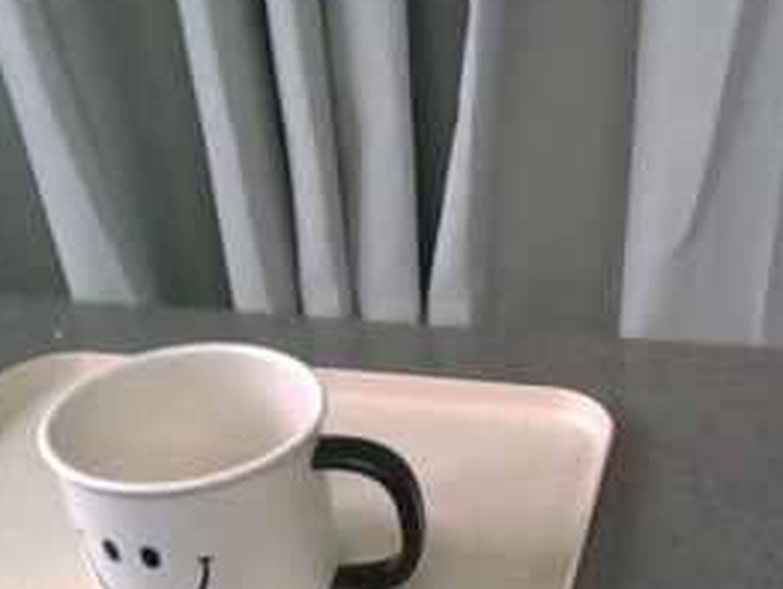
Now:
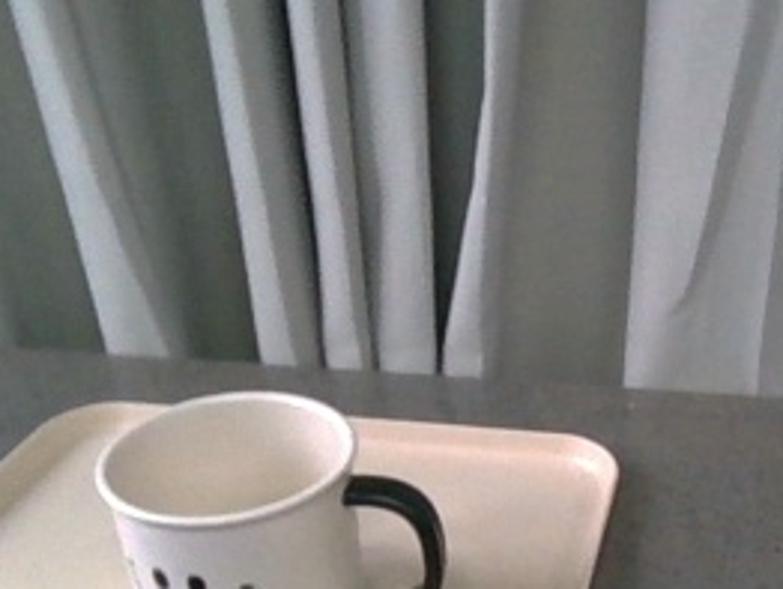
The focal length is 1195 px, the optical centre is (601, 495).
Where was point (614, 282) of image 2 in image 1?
[609, 225]
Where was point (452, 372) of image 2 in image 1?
[438, 320]
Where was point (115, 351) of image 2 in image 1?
[79, 297]
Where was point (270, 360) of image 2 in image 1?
[244, 307]
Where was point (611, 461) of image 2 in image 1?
[605, 417]
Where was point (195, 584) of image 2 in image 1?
[149, 556]
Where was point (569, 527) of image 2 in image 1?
[560, 489]
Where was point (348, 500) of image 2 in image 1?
[317, 463]
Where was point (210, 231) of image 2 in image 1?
[179, 169]
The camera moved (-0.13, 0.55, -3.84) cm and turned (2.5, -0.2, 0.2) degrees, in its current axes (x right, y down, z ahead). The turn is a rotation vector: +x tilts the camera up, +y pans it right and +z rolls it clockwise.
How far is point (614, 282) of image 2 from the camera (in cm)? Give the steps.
In image 1: (609, 225)
Lens distortion: small
Without the rotation = (609, 225) rotated by (-2.5, 0.2, -0.2) degrees = (612, 279)
Disparity in y = 279 - 282 = -3 px, too small to triangulate
Estimated depth ~ 68.0 cm
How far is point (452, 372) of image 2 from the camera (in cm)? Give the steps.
In image 1: (438, 320)
Lens distortion: small
Without the rotation = (438, 320) rotated by (-2.5, 0.2, -0.2) degrees = (443, 374)
Disparity in x = 443 - 452 = -9 px, too small to triangulate
Estimated depth ~ 70.8 cm
